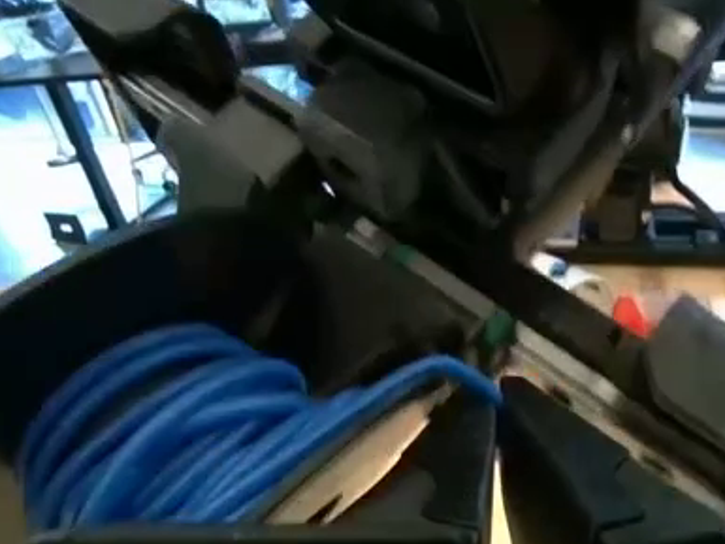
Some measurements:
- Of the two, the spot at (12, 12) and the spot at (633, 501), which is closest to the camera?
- the spot at (633, 501)
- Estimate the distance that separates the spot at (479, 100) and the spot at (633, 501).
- ~7.5 centimeters
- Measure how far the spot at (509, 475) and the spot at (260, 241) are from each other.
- ~6.4 centimeters
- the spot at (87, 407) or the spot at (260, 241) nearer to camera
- the spot at (87, 407)
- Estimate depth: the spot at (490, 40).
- ~9.4 centimeters
